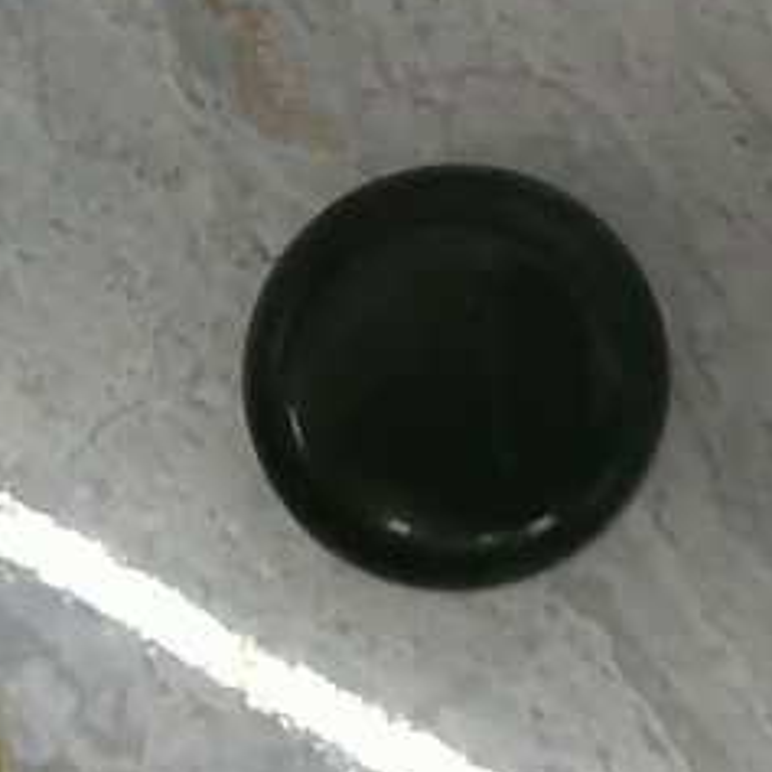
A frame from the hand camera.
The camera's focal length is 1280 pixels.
What's the minimum gripper opening that fits around the black case (cm)? Number only. Answer: 4.8
